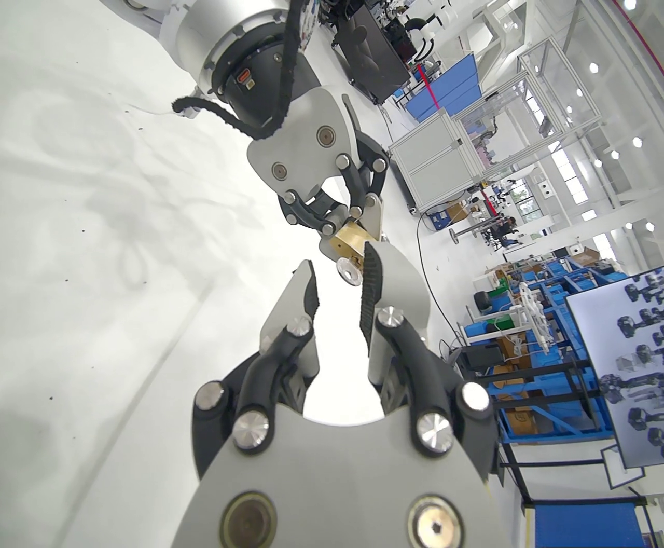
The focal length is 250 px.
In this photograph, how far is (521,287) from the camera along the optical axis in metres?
2.818

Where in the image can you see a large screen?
[633,332]

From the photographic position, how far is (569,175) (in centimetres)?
535.5

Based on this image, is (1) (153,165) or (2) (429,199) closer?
(1) (153,165)

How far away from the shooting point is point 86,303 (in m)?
0.180

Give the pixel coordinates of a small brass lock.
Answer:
(349,240)

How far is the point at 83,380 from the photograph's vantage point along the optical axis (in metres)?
0.162

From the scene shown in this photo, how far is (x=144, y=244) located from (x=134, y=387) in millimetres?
127

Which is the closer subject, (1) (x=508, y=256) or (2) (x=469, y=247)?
(2) (x=469, y=247)

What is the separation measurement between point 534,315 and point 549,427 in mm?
1079

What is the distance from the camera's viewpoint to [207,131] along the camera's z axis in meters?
0.334

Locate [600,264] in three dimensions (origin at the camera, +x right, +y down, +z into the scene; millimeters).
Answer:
(4564, 13, 3940)

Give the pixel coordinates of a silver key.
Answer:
[349, 271]

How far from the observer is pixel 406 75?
11.219 feet

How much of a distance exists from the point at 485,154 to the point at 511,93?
620mm

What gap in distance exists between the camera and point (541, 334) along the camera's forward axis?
7.826 ft

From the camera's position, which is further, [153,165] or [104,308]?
[153,165]

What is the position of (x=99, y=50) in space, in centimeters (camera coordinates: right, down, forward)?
(-28.3, -25.7, 25.3)

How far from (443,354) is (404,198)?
188.6cm

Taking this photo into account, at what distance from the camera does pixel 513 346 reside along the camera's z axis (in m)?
2.566
